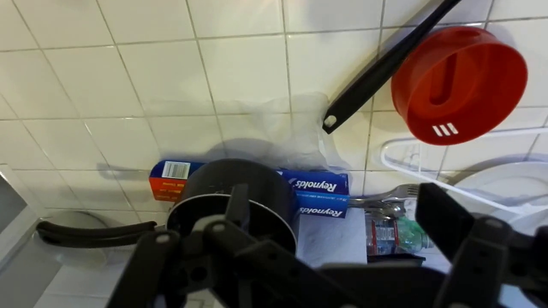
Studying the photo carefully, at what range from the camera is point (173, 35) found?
0.396 meters

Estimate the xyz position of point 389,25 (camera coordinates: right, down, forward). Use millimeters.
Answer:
(128, -148, 356)

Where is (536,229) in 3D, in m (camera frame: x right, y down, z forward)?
(0.416, 0.118, 0.503)

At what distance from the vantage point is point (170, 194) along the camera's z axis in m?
0.514

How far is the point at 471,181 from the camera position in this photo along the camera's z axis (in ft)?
1.535

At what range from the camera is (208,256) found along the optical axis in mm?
112

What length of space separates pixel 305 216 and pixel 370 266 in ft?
1.427

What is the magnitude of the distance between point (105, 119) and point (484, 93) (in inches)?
21.00

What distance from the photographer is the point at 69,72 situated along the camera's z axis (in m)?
0.452

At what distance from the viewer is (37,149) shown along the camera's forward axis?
56.2 centimetres

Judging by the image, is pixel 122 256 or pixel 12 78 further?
pixel 122 256

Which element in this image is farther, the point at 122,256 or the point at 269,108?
the point at 122,256

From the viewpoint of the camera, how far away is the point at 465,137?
14.50 inches

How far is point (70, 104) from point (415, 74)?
491 mm

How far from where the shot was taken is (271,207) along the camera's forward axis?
0.389 m

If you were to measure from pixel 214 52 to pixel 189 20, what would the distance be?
1.84 inches

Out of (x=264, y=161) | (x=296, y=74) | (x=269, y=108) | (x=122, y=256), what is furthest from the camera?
(x=122, y=256)

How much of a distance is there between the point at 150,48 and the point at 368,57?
0.915ft

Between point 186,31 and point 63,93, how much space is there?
23.6 centimetres

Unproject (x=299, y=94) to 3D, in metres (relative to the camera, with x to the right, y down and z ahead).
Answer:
(0.031, -0.084, 0.428)

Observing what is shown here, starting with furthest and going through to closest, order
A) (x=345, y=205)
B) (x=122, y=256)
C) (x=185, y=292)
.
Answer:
(x=122, y=256)
(x=345, y=205)
(x=185, y=292)

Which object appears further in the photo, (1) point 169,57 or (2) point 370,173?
(2) point 370,173

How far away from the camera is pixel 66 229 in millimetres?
423
